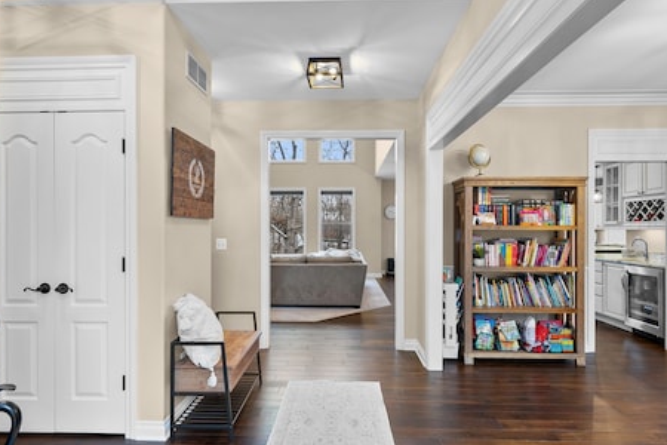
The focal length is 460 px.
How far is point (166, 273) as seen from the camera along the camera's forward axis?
9.46 ft

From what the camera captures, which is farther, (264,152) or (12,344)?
(264,152)

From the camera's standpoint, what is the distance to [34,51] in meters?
2.89

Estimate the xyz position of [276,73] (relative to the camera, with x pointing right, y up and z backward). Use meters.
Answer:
(-0.50, 1.31, -4.07)

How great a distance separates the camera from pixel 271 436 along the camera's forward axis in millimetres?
2820

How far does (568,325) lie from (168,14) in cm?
432

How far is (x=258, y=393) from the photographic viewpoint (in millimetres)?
3573

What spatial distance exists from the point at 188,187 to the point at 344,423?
1879mm

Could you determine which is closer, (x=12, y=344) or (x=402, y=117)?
(x=12, y=344)

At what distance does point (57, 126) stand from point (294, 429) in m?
2.37

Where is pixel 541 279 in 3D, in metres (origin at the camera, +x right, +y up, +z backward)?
(2.03, -0.56, -4.51)

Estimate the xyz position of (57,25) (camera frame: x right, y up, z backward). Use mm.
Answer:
(-1725, 1226, -2890)

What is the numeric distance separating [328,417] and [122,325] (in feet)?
4.72

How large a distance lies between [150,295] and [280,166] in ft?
30.2

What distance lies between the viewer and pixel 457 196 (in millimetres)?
4748

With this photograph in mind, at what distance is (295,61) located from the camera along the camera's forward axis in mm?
3825

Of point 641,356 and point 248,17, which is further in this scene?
point 641,356

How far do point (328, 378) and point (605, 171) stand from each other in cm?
573

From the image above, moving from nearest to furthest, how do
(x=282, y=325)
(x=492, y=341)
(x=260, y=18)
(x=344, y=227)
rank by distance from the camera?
(x=260, y=18) → (x=492, y=341) → (x=282, y=325) → (x=344, y=227)

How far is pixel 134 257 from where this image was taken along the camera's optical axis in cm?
283

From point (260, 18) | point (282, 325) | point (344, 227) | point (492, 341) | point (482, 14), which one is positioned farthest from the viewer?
point (344, 227)

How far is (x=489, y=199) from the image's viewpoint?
4528 millimetres

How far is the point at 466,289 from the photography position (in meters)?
4.40
